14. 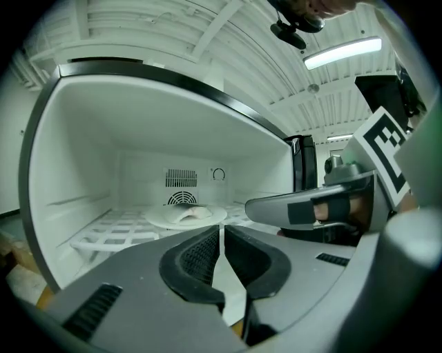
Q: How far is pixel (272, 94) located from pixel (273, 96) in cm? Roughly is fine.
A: 11
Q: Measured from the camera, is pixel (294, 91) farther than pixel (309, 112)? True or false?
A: false
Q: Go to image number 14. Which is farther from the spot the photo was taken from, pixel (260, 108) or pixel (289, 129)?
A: pixel (289, 129)
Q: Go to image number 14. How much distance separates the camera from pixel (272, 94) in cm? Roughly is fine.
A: 201
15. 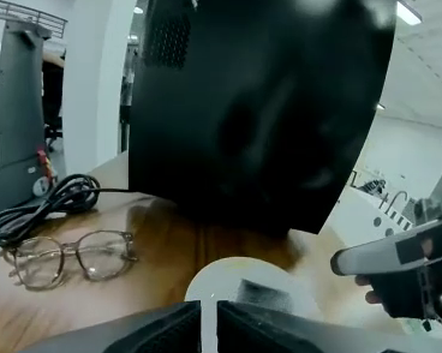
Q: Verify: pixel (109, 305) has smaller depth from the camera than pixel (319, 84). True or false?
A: true
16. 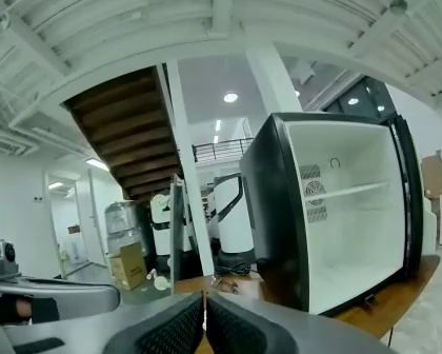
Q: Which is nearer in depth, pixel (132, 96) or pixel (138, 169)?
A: pixel (132, 96)
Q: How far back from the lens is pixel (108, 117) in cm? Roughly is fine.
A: 220
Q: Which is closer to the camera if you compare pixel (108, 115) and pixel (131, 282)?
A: pixel (131, 282)
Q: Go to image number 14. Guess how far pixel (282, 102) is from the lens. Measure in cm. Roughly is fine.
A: 215
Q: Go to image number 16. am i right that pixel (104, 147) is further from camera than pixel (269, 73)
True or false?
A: true
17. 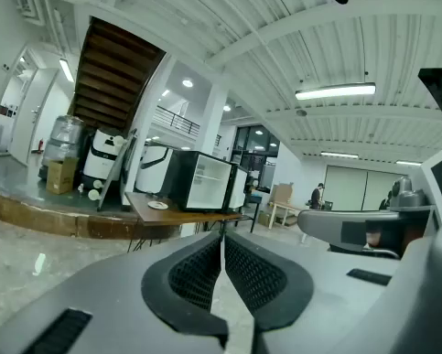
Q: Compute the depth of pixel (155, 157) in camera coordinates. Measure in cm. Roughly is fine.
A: 234
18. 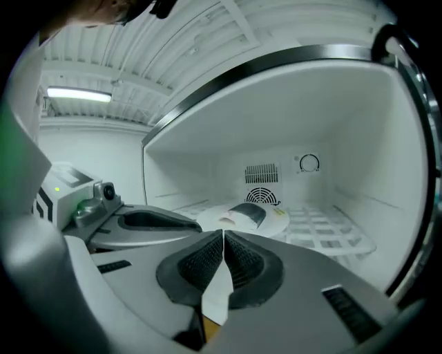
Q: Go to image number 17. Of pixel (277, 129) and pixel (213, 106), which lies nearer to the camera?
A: pixel (213, 106)
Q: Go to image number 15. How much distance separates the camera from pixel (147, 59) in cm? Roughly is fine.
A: 27
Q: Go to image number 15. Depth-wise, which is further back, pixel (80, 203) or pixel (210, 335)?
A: pixel (80, 203)
